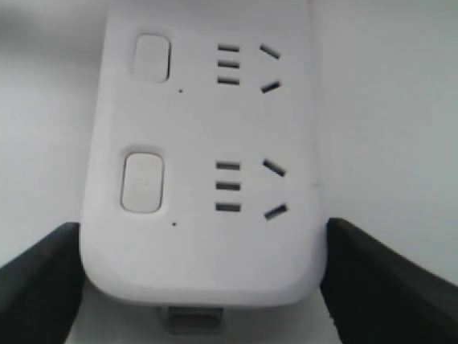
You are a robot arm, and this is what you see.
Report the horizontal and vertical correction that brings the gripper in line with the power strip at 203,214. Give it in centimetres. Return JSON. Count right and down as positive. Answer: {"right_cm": 0.0, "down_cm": -1.8}
